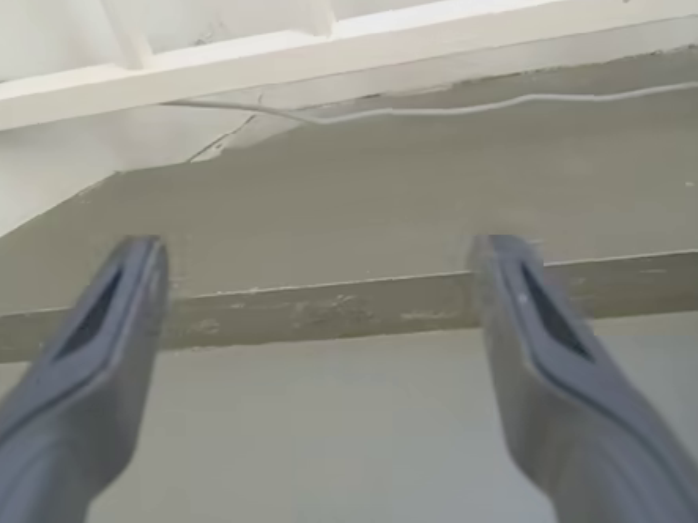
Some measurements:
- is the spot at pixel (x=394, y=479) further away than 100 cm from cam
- No.
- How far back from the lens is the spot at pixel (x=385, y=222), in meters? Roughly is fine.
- Roughly 0.75 m from the viewpoint.
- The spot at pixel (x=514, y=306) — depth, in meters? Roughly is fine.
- The depth is 0.09 m.
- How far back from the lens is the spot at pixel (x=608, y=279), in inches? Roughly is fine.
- Estimated at 26 in.
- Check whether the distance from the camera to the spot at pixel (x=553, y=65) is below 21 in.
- No.
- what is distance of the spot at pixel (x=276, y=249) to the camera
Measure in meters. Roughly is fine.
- 0.76 m, roughly.
